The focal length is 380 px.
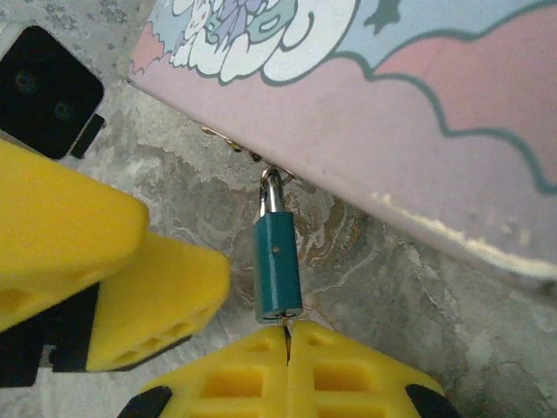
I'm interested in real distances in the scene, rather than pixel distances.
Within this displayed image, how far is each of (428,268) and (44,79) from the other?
161 mm

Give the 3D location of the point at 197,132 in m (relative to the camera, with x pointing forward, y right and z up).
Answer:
(0.271, -0.058, 0.055)

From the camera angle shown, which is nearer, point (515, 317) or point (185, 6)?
point (515, 317)

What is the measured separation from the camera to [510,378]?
87mm

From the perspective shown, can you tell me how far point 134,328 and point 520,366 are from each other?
11.9 cm

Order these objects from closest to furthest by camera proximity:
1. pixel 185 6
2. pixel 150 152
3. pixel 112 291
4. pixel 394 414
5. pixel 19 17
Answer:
pixel 394 414 < pixel 185 6 < pixel 112 291 < pixel 150 152 < pixel 19 17

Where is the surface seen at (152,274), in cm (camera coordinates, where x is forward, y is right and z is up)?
(14.2, -4.7, -2.4)

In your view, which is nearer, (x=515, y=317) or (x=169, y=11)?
(x=515, y=317)

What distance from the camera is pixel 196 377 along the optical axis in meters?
0.068

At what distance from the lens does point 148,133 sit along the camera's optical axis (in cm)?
35.9

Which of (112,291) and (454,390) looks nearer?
(454,390)

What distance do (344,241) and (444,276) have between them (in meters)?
0.040

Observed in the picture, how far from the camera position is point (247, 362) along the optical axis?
73 millimetres

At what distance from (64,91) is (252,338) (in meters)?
0.138

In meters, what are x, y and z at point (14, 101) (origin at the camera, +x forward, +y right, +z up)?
(0.145, -0.102, 0.041)

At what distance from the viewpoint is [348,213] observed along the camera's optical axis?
14.0cm

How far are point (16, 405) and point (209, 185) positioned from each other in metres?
0.363

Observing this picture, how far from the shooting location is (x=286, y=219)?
0.316ft

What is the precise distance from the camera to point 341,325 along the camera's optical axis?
12.7 cm

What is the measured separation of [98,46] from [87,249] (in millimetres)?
700

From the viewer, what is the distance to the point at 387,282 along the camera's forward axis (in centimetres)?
11.9

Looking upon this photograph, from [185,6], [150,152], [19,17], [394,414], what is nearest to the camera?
[394,414]

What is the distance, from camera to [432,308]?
0.106m
